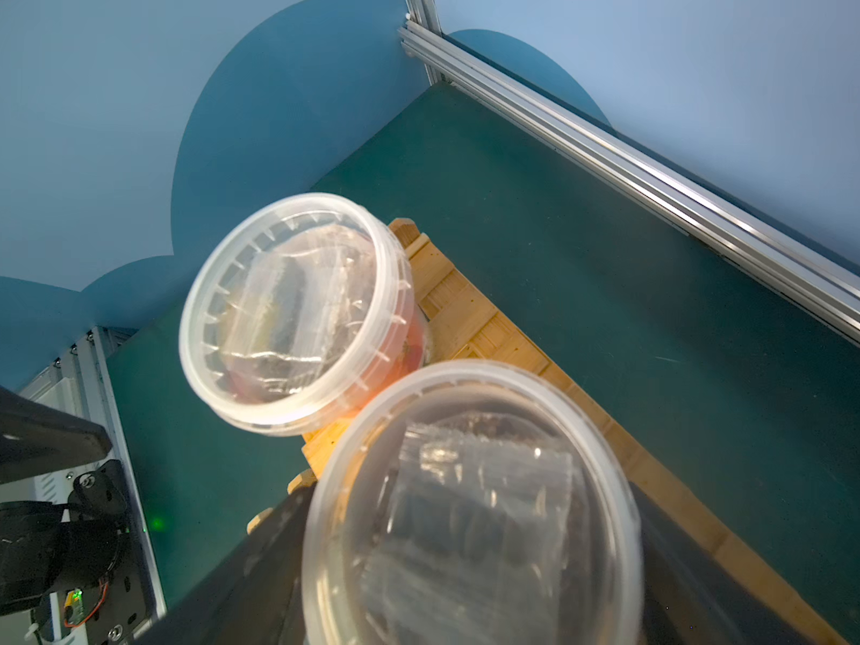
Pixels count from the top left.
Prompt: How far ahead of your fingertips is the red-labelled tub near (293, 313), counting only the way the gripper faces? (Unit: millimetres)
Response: 29

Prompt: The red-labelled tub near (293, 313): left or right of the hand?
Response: left

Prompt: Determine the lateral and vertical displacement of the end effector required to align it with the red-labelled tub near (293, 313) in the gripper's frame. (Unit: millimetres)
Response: 49 left and 38 up

